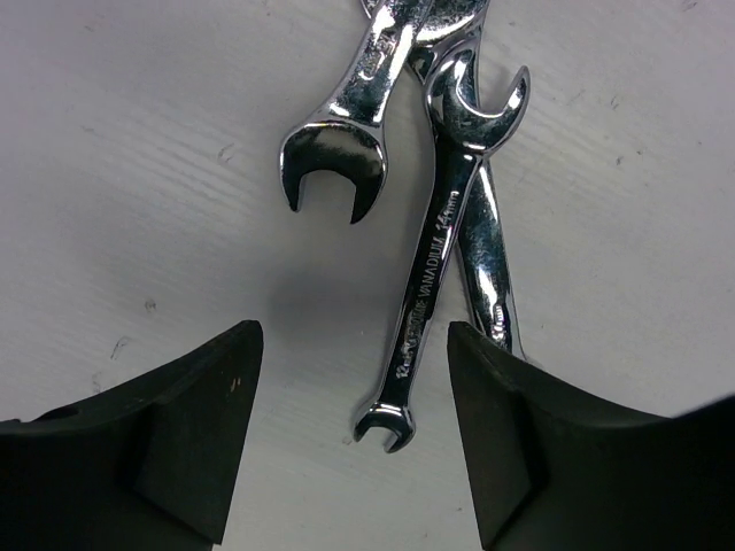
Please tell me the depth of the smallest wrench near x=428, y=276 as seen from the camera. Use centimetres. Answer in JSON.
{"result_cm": 14.4}
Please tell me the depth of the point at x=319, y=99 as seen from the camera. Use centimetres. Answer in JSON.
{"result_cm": 13.1}
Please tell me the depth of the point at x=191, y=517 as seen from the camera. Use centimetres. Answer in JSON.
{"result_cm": 9.2}
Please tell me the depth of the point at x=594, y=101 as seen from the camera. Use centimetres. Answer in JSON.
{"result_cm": 13.3}
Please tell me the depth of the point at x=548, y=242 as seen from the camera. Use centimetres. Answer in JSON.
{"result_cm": 14.9}
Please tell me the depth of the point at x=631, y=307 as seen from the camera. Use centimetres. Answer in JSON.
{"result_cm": 15.8}
